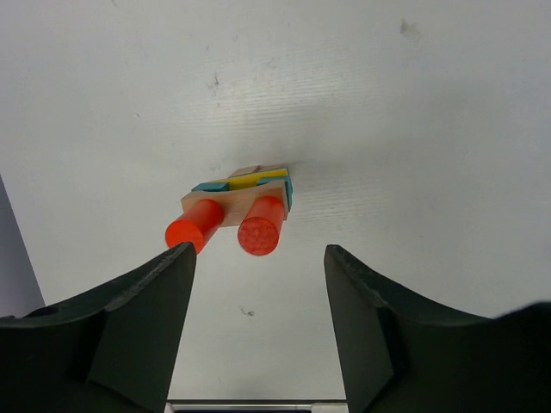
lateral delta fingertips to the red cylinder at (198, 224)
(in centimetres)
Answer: 3.8 left
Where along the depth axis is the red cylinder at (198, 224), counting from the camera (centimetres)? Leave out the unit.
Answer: 19.9
